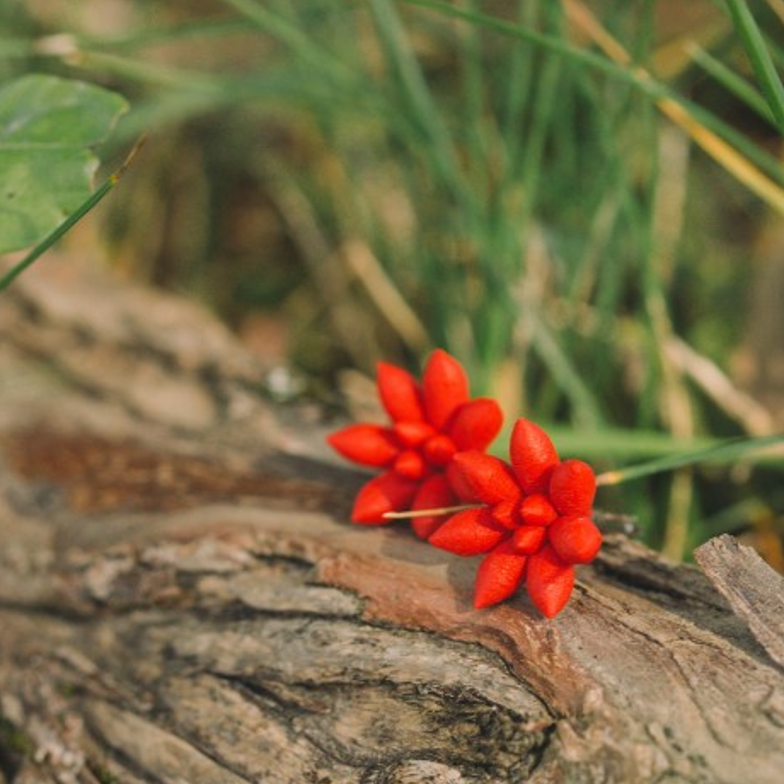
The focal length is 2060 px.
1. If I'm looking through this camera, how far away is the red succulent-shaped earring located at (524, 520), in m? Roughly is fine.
That's 0.22 m.
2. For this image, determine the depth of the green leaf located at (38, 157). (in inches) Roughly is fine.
10 in from the camera.
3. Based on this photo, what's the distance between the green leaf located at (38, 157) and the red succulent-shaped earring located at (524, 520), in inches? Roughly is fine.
roughly 3 in
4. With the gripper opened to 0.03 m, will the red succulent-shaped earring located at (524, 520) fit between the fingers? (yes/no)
yes
